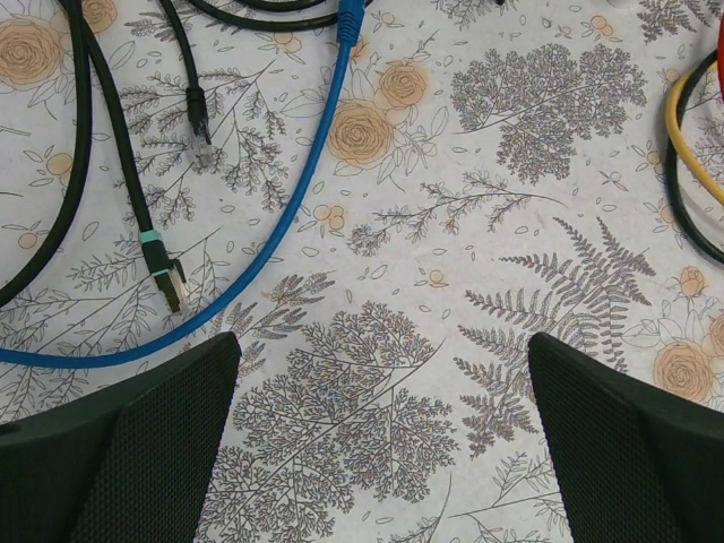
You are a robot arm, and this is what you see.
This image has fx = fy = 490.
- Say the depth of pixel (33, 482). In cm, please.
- 6.5 cm
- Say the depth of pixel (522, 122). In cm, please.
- 28.9 cm
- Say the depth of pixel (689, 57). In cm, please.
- 30.9 cm
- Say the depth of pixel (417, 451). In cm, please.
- 25.3 cm
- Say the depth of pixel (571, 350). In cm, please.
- 12.1 cm
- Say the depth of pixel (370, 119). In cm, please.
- 28.1 cm
